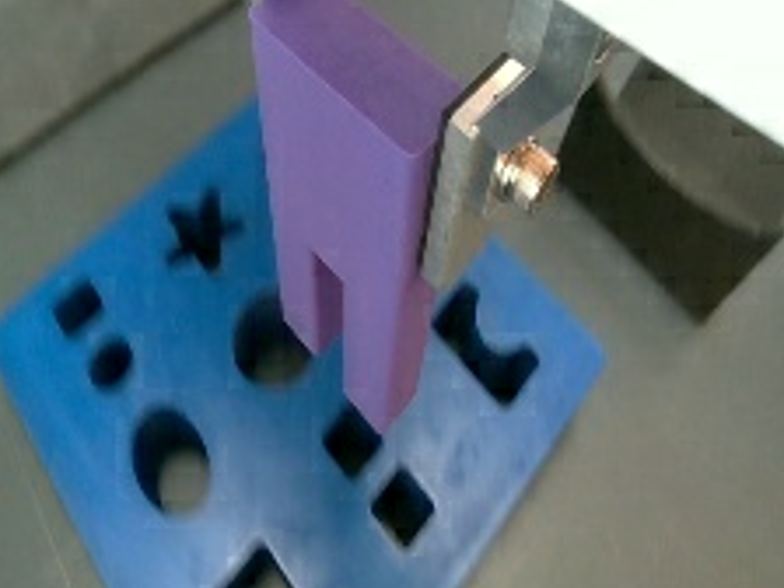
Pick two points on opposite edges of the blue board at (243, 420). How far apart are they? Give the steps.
Actual size ≈ 24.0 cm
Edges: (39, 284), (467, 570)
Apparent size = √((467 − 39)² + (570 − 284)²) = 515 px
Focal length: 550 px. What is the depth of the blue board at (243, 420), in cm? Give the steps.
Distance from the camera = focal length × actual size ÷ apparent size = 550 × 24.0 ÷ 515 = 25.6 cm
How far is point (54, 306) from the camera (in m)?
0.288
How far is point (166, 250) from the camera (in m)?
0.300
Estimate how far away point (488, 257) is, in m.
0.298
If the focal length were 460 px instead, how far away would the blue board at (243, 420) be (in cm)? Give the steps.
Distance from the camera = focal length × actual size ÷ apparent size = 460 × 24.0 ÷ 515 = 21.4 cm
